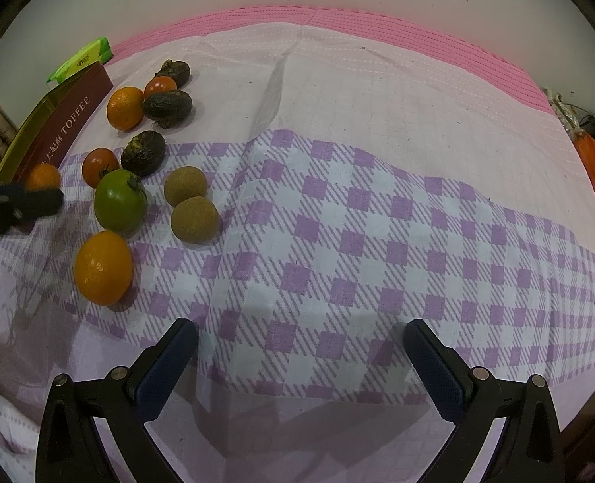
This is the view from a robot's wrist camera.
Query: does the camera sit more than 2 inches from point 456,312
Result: Yes.
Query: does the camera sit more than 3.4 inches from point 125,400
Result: No.
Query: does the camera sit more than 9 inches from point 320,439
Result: No.
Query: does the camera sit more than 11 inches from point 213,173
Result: No.
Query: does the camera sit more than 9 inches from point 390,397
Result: No.
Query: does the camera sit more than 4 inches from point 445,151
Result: Yes.
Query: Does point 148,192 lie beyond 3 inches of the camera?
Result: Yes.
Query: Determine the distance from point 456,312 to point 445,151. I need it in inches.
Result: The distance from point 456,312 to point 445,151 is 4.6 inches.
